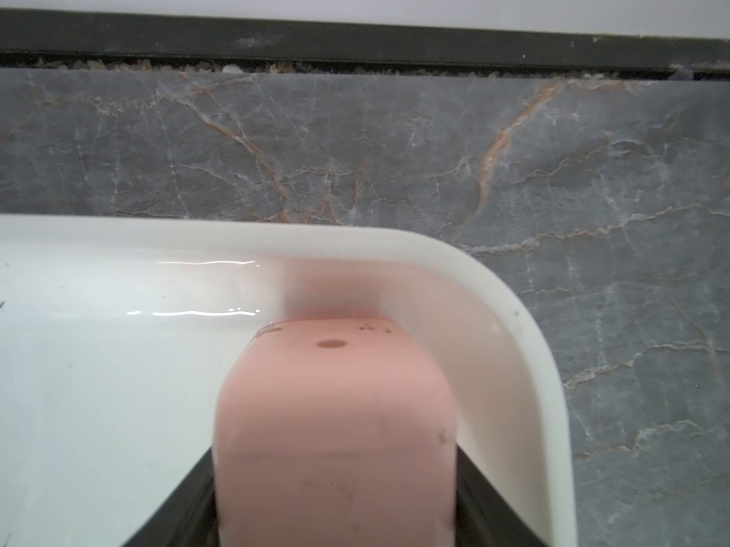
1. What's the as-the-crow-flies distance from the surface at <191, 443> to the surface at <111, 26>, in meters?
0.201 m.
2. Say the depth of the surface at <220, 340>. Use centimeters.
13.0 cm.
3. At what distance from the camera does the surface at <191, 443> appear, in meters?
0.128 m.
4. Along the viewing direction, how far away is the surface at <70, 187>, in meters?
0.125 m.
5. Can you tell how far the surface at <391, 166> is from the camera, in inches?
6.2 in.
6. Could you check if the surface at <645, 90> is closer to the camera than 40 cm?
Yes.
